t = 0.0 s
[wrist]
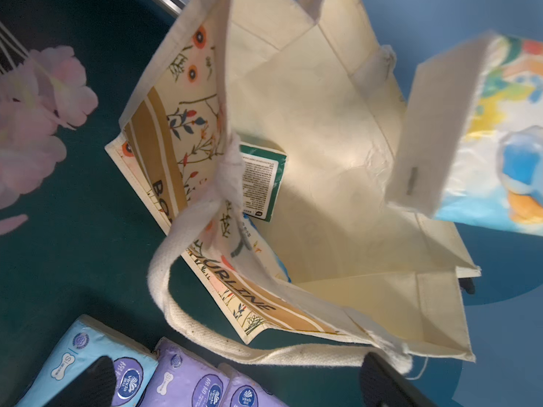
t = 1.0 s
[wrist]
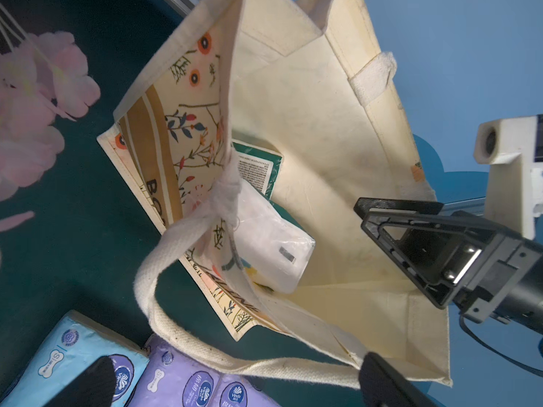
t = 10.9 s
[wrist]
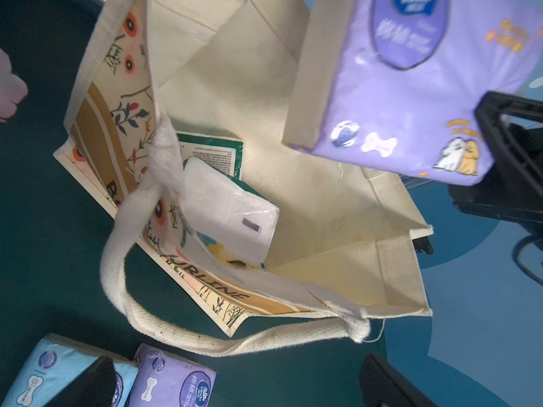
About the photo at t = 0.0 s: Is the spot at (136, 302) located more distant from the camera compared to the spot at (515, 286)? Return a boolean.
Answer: false
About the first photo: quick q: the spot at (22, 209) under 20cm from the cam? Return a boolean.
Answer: false
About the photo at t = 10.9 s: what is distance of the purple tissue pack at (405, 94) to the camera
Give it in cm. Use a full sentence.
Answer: The camera is separated from the purple tissue pack at (405, 94) by 13.7cm.
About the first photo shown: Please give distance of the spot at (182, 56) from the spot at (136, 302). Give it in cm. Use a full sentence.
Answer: Taking depth into account, the spot at (182, 56) and the spot at (136, 302) are 29.4cm apart.
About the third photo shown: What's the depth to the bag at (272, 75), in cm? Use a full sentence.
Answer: The range from the camera to the bag at (272, 75) is 26.1cm.
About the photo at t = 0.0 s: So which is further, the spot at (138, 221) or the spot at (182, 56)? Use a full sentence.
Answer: Out of the spot at (138, 221) and the spot at (182, 56), the one further from the camera is the spot at (138, 221).
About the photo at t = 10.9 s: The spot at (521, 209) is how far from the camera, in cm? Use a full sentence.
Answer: Measured from the camera, the spot at (521, 209) is 17.5cm away.
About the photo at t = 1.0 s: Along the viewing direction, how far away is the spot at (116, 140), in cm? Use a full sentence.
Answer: Looking through the camera, the spot at (116, 140) is about 31.5cm away.
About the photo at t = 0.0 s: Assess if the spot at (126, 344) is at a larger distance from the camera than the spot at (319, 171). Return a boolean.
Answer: false
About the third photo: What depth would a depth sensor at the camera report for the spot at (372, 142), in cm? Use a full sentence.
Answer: The camera's distance to the spot at (372, 142) comes out to 14.2cm.
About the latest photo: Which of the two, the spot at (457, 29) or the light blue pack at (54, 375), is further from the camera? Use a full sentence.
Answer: Of the spot at (457, 29) and the light blue pack at (54, 375), the camera is farther from the light blue pack at (54, 375).
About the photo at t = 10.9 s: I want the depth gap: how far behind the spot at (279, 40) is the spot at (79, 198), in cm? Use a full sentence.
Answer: Behind the spot at (279, 40), at a greater camera distance, sits the spot at (79, 198), by 6.6cm.
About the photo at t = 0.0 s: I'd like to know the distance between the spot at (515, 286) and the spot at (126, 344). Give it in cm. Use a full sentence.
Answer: In the real scene, the spot at (515, 286) and the spot at (126, 344) are separated by 78.2cm, point to point.
